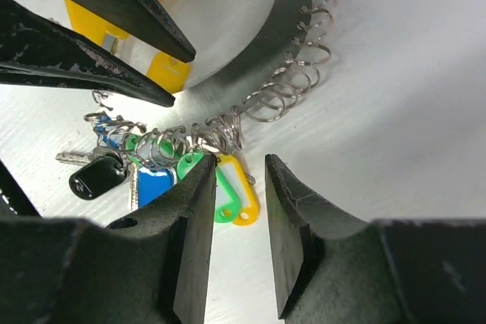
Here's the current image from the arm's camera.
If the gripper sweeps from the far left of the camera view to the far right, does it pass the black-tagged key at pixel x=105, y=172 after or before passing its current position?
Before.
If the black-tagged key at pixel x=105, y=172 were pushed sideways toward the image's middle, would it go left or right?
Right.
